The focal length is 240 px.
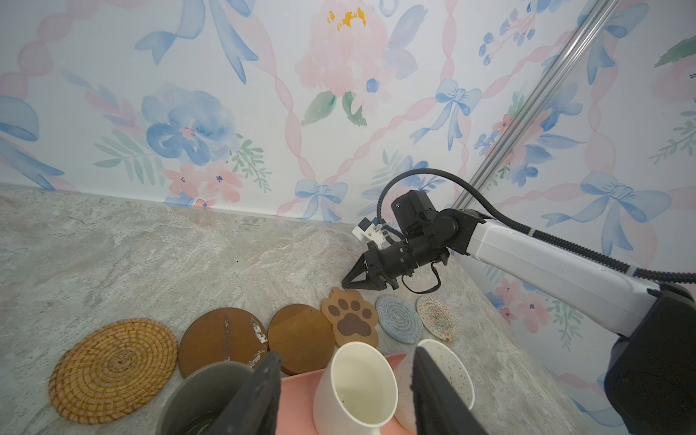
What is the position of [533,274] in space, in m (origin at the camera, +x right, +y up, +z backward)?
(0.250, -0.063, -0.319)

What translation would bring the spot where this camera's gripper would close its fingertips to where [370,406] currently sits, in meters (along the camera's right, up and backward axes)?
(0.035, -0.158, -0.204)

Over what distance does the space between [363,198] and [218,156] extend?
382 millimetres

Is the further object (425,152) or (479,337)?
(425,152)

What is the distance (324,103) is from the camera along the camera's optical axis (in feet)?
1.69

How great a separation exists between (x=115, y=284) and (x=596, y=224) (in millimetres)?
939

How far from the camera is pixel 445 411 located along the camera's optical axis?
6.5 centimetres

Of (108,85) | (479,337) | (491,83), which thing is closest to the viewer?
(108,85)

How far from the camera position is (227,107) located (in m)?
0.46

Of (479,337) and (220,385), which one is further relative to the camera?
(479,337)

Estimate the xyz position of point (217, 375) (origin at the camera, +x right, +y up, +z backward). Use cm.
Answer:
(-11.4, -12.9, -22.2)

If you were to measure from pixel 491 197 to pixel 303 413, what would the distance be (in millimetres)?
769

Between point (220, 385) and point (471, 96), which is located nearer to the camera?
point (220, 385)

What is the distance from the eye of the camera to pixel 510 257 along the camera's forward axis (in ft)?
1.10

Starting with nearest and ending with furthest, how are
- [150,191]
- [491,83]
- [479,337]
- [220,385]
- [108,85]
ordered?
[220,385] < [108,85] < [150,191] < [479,337] < [491,83]

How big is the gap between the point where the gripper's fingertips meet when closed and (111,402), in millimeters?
317

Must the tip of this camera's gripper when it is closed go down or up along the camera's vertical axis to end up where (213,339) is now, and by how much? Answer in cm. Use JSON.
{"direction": "down", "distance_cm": 9.6}

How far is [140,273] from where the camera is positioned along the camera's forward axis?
14.55 inches

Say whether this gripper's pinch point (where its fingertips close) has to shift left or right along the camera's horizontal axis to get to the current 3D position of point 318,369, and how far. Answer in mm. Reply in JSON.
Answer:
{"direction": "left", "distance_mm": 34}

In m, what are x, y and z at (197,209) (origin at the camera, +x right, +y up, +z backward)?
(-0.306, 0.028, -0.516)

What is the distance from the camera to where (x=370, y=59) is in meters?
0.50

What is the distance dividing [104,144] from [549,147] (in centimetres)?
100.2

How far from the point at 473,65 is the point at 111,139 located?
2.494 feet

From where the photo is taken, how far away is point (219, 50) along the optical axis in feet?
1.33

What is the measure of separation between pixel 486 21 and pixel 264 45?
1.558 feet

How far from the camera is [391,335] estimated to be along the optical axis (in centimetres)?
46.5

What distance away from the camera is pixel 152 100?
413 millimetres
